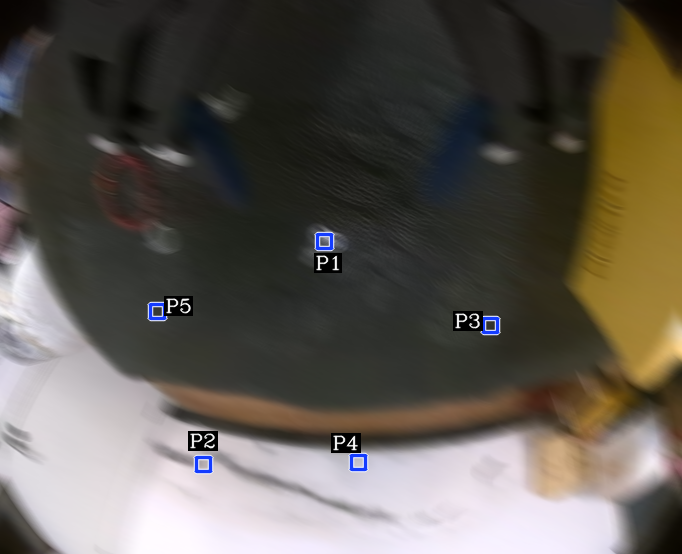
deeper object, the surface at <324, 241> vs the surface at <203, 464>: The surface at <203, 464>.
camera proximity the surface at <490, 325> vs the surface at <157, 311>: The surface at <490, 325>.
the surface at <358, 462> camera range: 1.101 metres.
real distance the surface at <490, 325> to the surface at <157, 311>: 0.298 metres.
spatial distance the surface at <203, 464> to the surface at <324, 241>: 1.653 metres.
